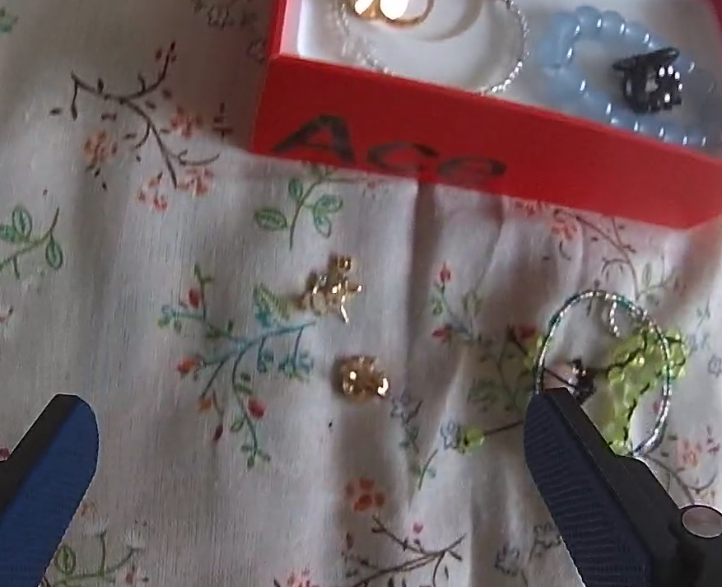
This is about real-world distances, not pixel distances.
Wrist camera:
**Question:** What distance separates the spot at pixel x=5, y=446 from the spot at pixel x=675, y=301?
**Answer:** 0.236 meters

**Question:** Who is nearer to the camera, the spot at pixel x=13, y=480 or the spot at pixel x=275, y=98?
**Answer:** The spot at pixel x=13, y=480

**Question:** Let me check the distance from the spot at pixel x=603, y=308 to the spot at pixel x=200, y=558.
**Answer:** 0.155 meters

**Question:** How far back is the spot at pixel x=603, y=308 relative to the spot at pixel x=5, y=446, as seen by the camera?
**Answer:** 0.062 meters

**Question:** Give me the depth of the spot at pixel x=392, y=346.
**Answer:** 0.186 meters

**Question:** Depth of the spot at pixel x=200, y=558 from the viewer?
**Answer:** 0.150 meters

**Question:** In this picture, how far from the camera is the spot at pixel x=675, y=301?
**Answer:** 0.216 meters

